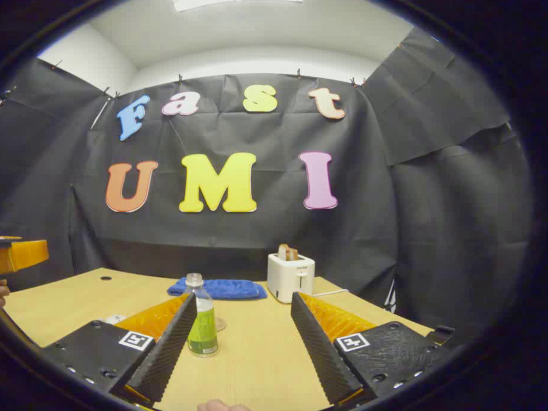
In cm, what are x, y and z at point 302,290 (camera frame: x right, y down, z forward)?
(10.0, 30.7, 55.5)

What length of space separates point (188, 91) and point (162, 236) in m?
1.073

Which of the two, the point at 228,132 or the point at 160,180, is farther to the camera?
the point at 228,132

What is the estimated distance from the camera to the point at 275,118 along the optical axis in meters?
0.973

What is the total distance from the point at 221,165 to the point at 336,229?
2.100 feet

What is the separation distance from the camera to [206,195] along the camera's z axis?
2.716 feet

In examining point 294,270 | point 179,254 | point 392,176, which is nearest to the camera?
point 294,270

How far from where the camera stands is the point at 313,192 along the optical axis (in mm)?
862

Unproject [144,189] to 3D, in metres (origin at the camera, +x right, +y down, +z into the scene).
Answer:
(-0.650, -0.102, 0.800)

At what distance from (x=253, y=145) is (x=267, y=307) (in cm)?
81.6

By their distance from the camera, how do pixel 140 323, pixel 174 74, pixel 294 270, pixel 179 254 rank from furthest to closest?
pixel 174 74 → pixel 179 254 → pixel 294 270 → pixel 140 323

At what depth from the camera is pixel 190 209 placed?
2.650ft

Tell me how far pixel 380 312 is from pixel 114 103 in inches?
83.57

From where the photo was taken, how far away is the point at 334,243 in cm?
84.8

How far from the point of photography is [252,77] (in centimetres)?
105.3

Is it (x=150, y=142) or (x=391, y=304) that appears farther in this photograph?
(x=150, y=142)

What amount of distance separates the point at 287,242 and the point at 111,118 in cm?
154.1

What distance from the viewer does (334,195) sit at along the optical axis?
34.44 inches

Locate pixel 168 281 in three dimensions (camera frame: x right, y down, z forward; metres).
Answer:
(-0.460, 0.386, 0.687)

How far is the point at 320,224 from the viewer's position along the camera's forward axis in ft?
2.798

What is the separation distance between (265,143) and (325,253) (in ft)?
2.210

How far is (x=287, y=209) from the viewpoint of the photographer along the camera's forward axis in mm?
846

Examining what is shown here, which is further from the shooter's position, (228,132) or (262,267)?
(228,132)
